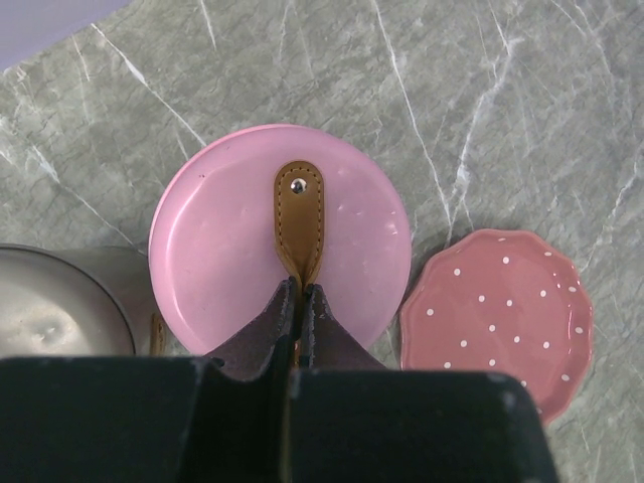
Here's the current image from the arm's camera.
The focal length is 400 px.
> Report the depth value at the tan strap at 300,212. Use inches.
about 5.7 inches
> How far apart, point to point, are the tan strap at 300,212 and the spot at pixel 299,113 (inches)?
about 8.6 inches
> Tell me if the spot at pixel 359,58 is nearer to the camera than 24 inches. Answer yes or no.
yes
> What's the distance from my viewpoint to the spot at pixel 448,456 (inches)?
about 1.2 inches
